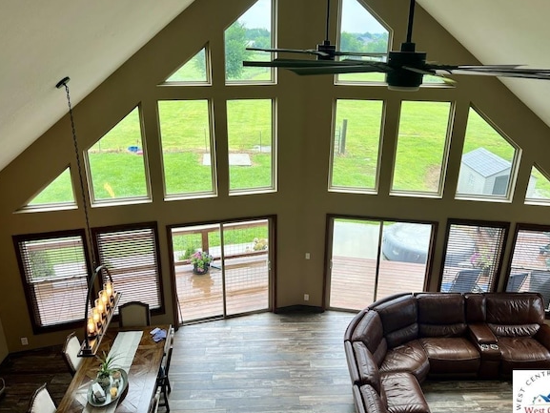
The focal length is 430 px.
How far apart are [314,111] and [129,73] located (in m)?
2.90

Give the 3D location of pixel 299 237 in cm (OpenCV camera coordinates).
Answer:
(46, 56, 789)

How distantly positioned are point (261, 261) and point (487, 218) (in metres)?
3.99

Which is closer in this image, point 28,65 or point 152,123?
point 28,65

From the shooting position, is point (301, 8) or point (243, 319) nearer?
point (301, 8)

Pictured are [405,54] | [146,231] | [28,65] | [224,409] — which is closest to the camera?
[405,54]

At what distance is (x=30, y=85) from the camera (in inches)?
145

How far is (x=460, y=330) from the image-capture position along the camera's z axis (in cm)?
680

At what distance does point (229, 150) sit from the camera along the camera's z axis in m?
7.21

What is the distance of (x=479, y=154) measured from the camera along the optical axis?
7.00 meters

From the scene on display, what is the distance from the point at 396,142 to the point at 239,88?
2.71m

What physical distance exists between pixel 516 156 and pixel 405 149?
1743 mm

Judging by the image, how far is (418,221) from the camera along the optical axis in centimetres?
738

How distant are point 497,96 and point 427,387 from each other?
4560 millimetres

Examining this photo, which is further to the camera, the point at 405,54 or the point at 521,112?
the point at 521,112

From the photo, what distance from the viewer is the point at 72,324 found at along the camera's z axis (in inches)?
281

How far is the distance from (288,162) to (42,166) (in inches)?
148

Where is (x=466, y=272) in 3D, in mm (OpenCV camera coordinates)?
(3415, 1173, 7575)

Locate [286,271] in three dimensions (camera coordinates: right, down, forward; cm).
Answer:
(21, 121, 801)

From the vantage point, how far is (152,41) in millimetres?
6326

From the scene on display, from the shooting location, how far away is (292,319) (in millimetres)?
7992

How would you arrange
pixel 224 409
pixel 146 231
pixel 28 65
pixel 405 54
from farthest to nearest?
pixel 146 231 > pixel 224 409 > pixel 28 65 > pixel 405 54

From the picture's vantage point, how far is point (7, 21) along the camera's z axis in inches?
88.4
